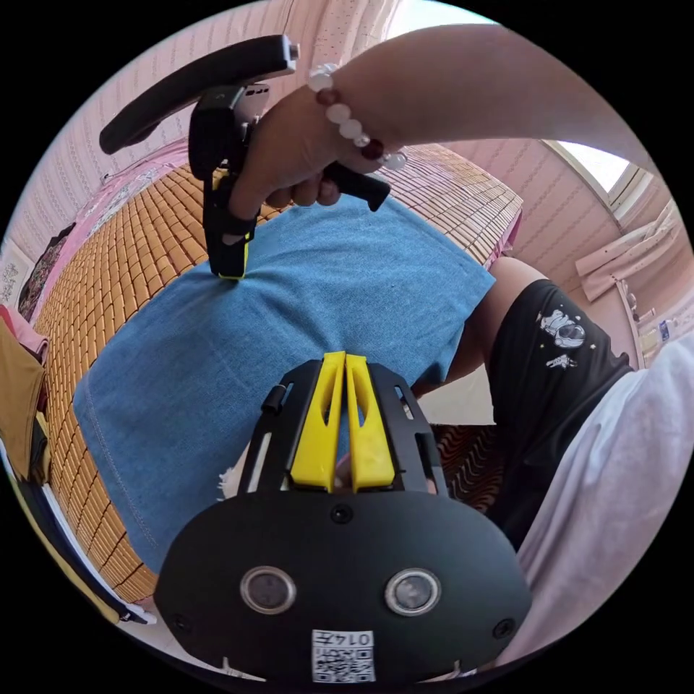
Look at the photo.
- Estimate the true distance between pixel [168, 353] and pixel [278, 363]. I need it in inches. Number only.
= 3.9
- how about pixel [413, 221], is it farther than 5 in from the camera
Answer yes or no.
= yes
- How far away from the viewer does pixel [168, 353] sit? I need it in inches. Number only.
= 5.1
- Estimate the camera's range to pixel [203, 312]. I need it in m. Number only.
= 0.149
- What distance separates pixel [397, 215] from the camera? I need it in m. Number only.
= 0.241
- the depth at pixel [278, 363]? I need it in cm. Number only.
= 14.8
